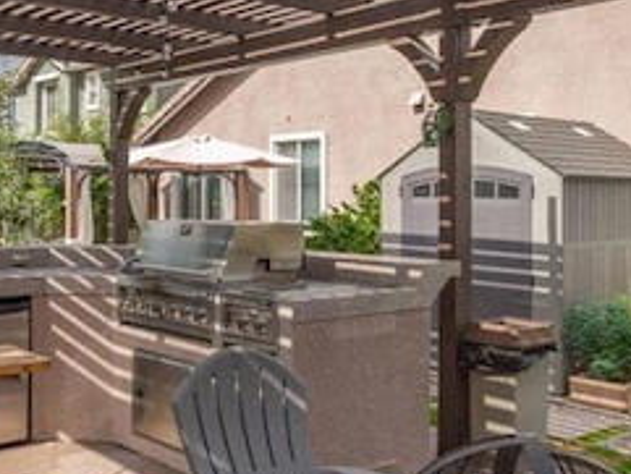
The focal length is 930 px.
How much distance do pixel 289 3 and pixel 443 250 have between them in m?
2.05

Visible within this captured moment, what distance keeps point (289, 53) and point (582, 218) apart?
3065 mm

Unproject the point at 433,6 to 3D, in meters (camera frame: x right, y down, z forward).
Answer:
(0.80, -1.57, 6.16)

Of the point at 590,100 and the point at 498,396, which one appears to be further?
the point at 590,100

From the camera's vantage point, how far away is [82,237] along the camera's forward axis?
48.2 feet

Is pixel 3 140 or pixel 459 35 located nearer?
pixel 459 35

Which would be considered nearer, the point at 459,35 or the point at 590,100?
the point at 459,35

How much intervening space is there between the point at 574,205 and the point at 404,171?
1978mm

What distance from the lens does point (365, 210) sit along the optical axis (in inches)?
445

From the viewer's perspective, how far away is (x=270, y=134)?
46.0 feet

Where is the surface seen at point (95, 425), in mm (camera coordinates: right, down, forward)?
(-1491, 1273, 6499)

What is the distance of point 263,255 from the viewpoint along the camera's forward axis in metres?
5.80

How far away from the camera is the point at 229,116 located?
48.9 ft

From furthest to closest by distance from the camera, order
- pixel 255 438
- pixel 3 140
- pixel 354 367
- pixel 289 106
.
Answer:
pixel 289 106, pixel 3 140, pixel 354 367, pixel 255 438

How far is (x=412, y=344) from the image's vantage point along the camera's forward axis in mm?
5730

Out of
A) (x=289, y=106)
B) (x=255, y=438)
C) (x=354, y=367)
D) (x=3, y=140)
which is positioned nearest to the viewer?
(x=255, y=438)

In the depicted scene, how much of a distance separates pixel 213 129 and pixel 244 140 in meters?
0.93

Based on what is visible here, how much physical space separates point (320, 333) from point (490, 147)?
4229 mm

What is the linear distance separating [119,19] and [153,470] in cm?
362

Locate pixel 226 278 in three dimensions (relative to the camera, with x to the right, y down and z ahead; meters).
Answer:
(-0.52, 0.24, 5.57)

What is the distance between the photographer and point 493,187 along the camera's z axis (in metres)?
8.88

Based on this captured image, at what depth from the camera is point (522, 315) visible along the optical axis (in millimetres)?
8526

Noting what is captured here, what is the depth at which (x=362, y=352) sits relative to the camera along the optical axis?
5.45 m
